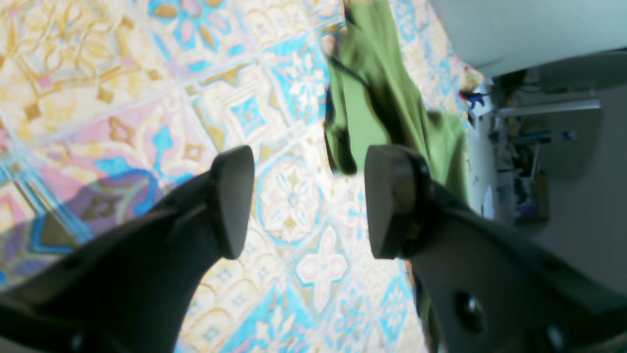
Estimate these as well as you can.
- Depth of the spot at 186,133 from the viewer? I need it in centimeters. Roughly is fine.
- Roughly 19 cm from the viewpoint.
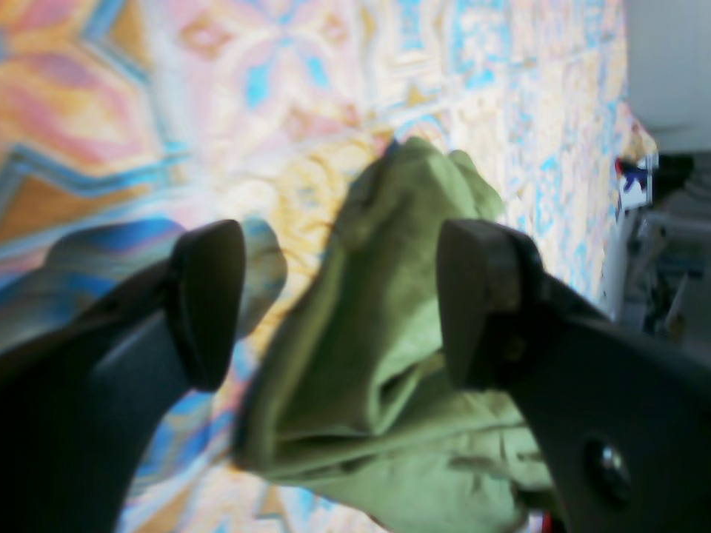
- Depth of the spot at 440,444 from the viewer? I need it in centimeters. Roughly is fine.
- Roughly 22 cm from the viewpoint.
